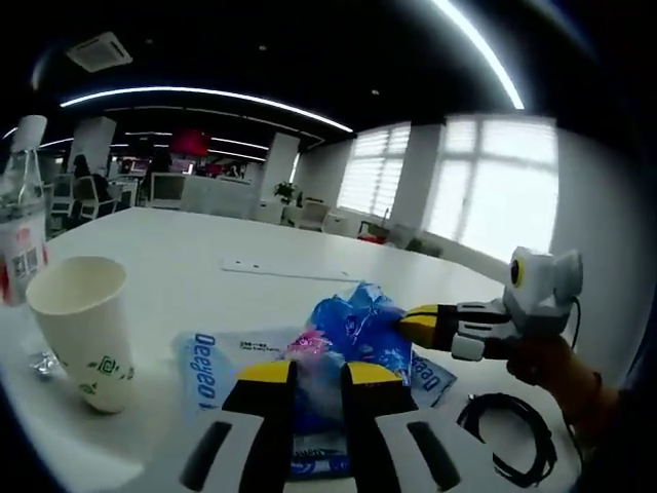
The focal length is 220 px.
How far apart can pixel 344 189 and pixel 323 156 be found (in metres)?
1.434

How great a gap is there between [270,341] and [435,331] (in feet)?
0.491

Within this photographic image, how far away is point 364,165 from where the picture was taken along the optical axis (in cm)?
395.8

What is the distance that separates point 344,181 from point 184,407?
15.706 feet

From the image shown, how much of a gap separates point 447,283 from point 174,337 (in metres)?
0.747

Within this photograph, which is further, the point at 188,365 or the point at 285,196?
the point at 285,196

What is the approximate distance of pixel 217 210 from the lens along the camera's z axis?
3.508 feet

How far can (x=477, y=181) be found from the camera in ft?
6.636

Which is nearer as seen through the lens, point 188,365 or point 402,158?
point 188,365

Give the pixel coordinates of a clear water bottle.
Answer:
[17,240]

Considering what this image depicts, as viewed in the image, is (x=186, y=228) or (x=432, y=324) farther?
(x=186, y=228)

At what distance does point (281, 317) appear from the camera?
0.837 ft

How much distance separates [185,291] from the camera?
0.239 m

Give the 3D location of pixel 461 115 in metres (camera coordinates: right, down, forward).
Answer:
(1.928, -2.034, 2.113)

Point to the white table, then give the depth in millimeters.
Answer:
(185, 248), 378 millimeters

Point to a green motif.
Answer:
(107,365)

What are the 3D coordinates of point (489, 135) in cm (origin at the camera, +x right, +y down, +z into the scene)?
(204.8, -155.2, 179.0)

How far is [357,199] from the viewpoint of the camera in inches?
159.16

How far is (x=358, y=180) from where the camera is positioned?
4.080m

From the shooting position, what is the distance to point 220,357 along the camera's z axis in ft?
0.458

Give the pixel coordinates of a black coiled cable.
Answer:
(510, 453)
